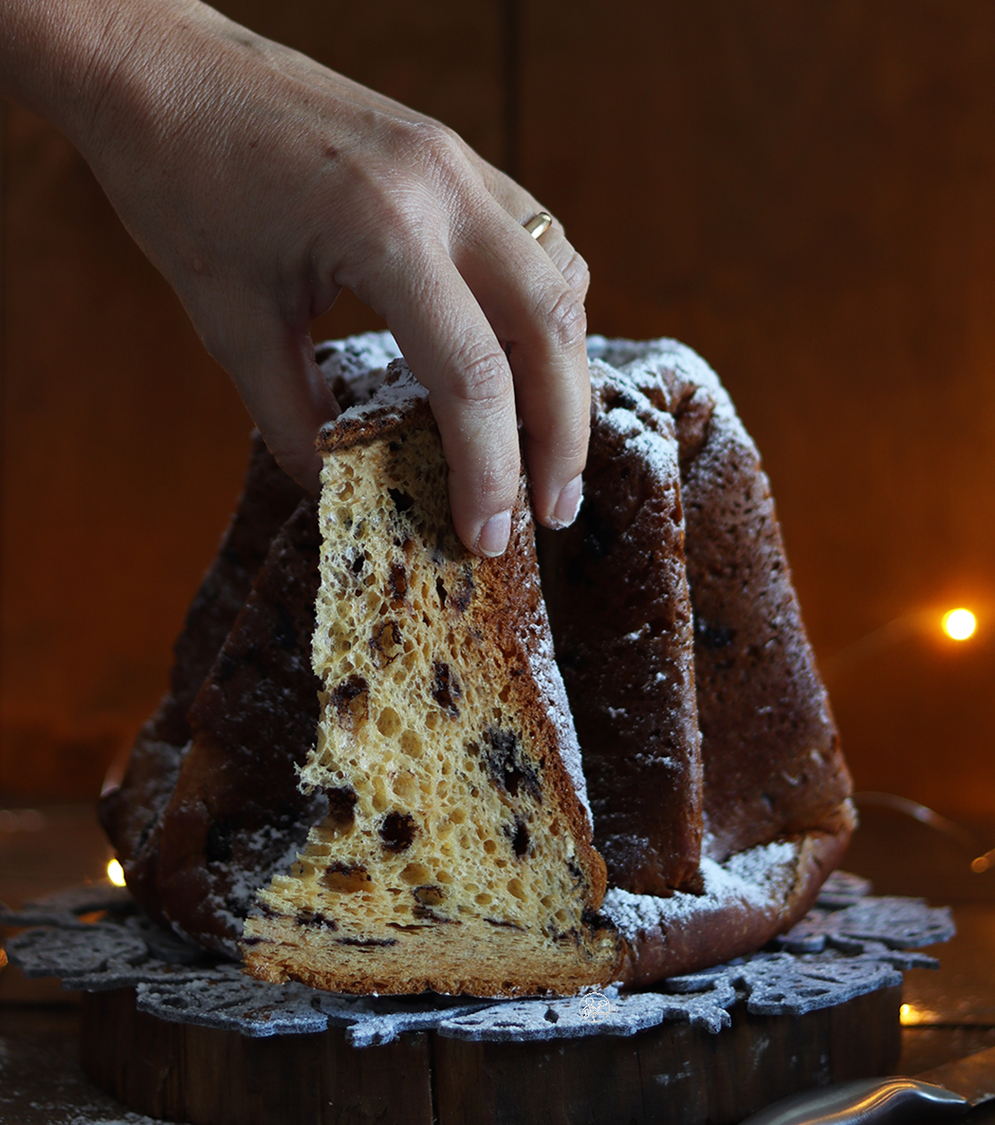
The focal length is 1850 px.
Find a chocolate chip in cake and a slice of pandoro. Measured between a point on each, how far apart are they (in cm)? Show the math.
Chocolate chip in cake: at (510, 764), depth ~ 46.2 cm
Slice of pandoro: at (431, 751), depth ~ 45.8 cm
Offset across the image ~ 2.0 cm
Depth offset = 46.2 - 45.8 = 0.4 cm
Straight-line distance = sqrt(offset across the image**2 + depth offset**2) = sqrt(2.0**2 + 0.4**2) = 2.0 cm
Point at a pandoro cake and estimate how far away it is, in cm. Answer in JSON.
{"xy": [478, 717], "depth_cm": 46.1}
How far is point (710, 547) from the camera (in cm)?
54.1
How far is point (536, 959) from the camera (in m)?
0.46
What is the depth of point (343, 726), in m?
0.45
